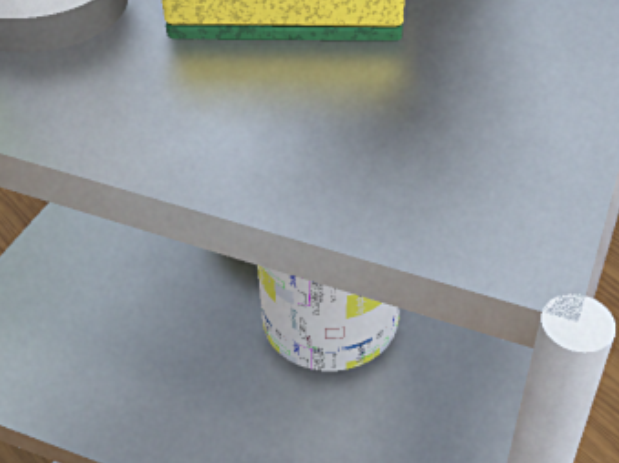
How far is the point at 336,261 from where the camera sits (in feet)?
0.917

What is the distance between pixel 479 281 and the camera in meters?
0.267

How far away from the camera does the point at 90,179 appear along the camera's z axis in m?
0.301

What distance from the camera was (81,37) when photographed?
0.353m

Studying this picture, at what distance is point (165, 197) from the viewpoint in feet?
0.965
